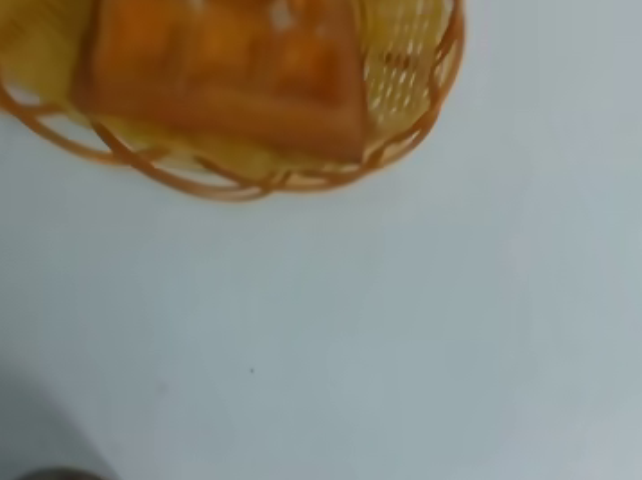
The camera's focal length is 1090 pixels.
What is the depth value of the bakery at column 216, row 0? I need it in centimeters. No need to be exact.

32 cm

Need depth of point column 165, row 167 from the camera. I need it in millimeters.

348 mm

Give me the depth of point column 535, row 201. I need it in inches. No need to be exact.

14 in

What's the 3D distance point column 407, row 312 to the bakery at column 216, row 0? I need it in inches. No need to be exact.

5 in

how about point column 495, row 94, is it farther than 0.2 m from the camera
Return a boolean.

True

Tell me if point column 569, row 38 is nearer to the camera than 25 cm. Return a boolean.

False

